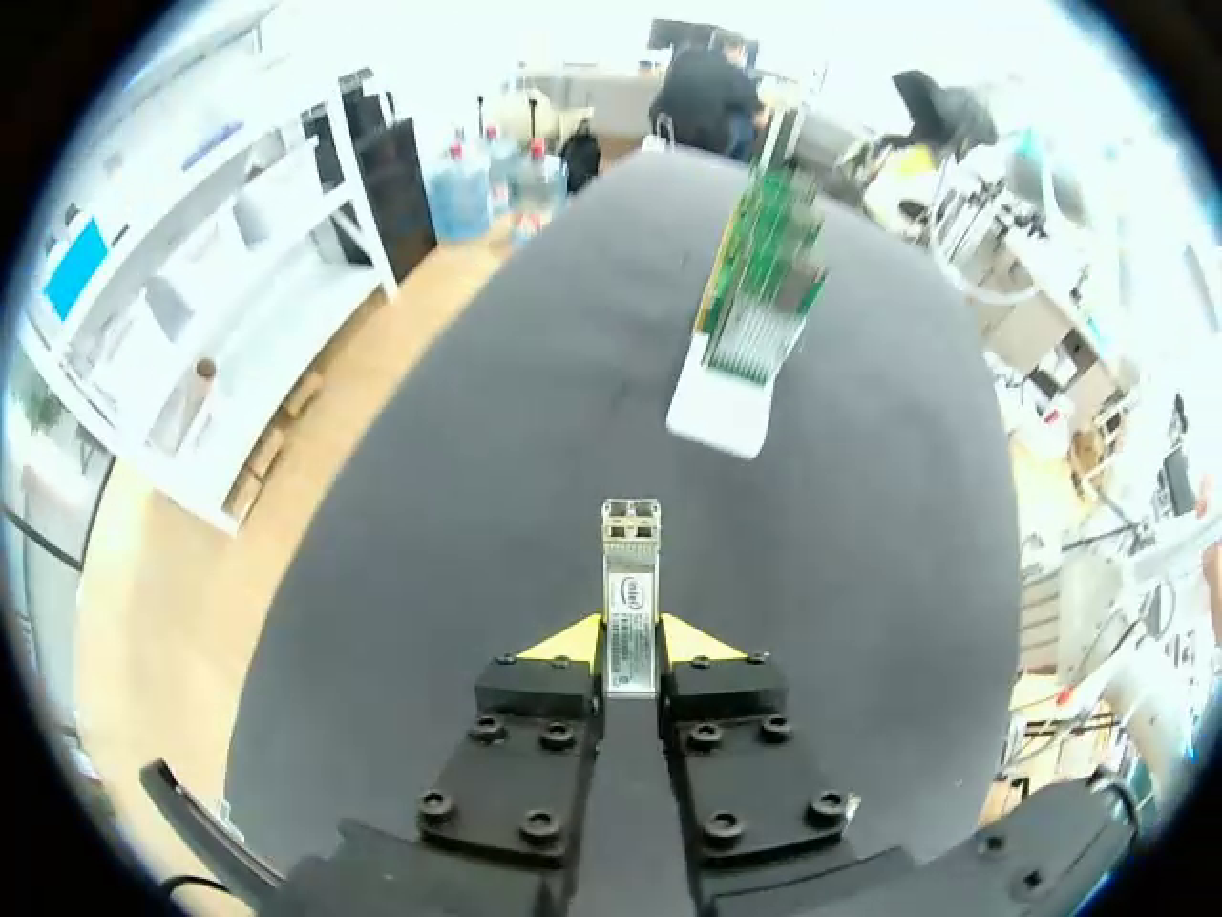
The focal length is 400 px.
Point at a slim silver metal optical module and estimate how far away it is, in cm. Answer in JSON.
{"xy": [631, 520], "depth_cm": 11.9}
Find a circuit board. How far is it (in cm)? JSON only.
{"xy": [766, 281], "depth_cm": 21.6}
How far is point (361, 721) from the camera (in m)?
0.18
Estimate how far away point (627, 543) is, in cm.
11.9
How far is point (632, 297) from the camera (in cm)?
38.1
